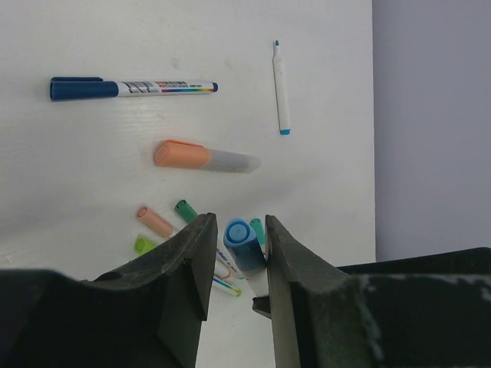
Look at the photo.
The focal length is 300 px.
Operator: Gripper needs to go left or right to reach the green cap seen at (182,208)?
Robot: left
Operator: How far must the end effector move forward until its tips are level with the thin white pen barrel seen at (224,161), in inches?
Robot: 4.4
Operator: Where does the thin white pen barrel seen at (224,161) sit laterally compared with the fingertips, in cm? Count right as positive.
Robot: -2.0
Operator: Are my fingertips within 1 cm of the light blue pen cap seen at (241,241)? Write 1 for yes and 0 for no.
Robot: 0
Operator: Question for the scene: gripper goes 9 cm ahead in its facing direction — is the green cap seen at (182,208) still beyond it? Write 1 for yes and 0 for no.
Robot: 0
